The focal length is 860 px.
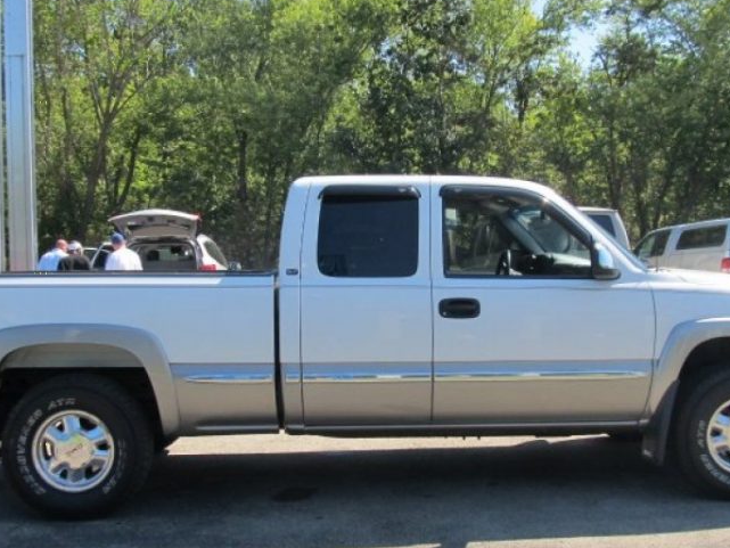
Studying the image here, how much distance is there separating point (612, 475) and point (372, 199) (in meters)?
2.66

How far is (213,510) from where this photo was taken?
17.5 feet

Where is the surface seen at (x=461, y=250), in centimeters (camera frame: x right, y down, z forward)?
(60, -15, 537)

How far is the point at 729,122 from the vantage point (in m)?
25.1

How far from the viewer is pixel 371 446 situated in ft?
23.2

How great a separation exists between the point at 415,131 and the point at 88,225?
11306 millimetres

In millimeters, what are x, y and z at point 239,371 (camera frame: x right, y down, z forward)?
(-743, 581, 5070)

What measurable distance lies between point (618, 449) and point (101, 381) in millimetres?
4110

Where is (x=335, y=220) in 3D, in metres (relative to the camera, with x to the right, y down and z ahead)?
(-0.18, -0.33, 5.31)

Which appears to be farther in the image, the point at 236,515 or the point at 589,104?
the point at 589,104

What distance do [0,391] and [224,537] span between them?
1.69m

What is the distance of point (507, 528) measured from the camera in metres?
4.98

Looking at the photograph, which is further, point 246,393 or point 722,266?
point 722,266

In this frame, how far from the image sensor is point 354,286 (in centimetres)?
514

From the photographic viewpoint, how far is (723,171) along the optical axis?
2567 centimetres

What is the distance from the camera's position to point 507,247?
559cm

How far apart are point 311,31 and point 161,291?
2069cm

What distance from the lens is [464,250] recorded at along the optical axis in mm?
5386

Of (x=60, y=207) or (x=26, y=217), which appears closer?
(x=26, y=217)

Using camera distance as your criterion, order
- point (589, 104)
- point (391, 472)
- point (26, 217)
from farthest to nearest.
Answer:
point (589, 104)
point (26, 217)
point (391, 472)

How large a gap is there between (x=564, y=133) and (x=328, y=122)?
764 centimetres

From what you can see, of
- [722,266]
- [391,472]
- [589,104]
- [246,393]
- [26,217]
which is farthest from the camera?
[589,104]

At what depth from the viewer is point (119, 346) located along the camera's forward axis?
196 inches
